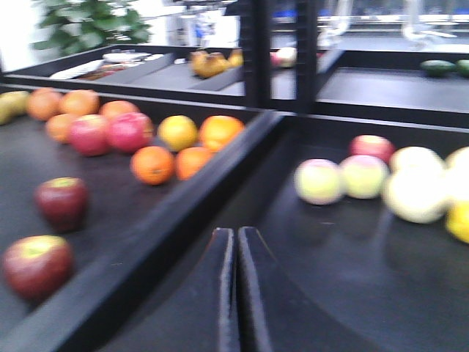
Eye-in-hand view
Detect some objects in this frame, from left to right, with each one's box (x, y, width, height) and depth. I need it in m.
- pale yellow fruit: [0, 91, 29, 25]; 1.136 m
- red apple: [2, 235, 71, 66]; 0.412 m
- orange fruit: [26, 87, 36, 34]; 1.069 m
- red apple: [34, 177, 55, 55]; 0.552 m
- orange fruit: [45, 114, 33, 30]; 0.905 m
- orange fruit: [59, 89, 41, 27]; 1.029 m
- red apple: [69, 114, 42, 42]; 0.815 m
- orange fruit: [99, 100, 41, 20]; 0.926 m
- red apple: [107, 112, 47, 41]; 0.809 m
- orange fruit: [130, 146, 44, 40]; 0.685 m
- yellow fruit: [157, 115, 41, 37]; 0.817 m
- orange fruit: [175, 147, 38, 33]; 0.675 m
- orange fruit: [199, 115, 46, 37]; 0.776 m
- pink and yellow apple: [294, 159, 50, 46]; 0.609 m
- pink and yellow apple: [339, 155, 50, 44]; 0.621 m
- red apple: [349, 135, 47, 28]; 0.690 m
- green cucumber: [421, 59, 35, 18]; 1.333 m
- yellow fruit: [446, 202, 23, 41]; 0.517 m
- green cucumber: [457, 59, 12, 19]; 1.321 m

